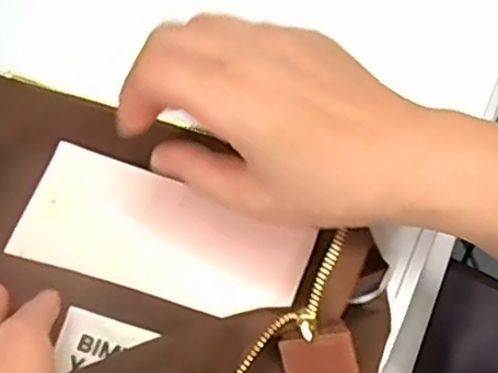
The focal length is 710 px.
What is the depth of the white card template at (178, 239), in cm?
35.9
